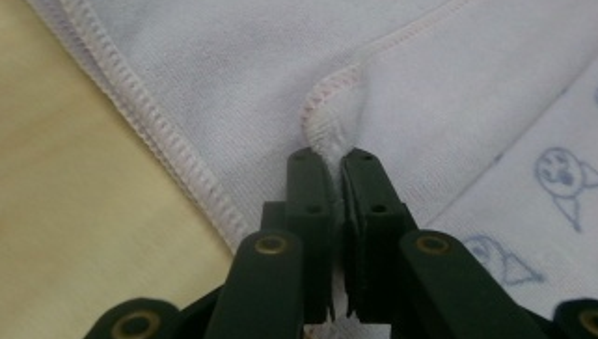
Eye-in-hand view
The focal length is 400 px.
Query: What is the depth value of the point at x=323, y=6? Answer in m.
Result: 0.152 m
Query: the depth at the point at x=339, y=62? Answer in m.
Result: 0.139 m
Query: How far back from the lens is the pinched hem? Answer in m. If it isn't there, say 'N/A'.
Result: 0.115 m
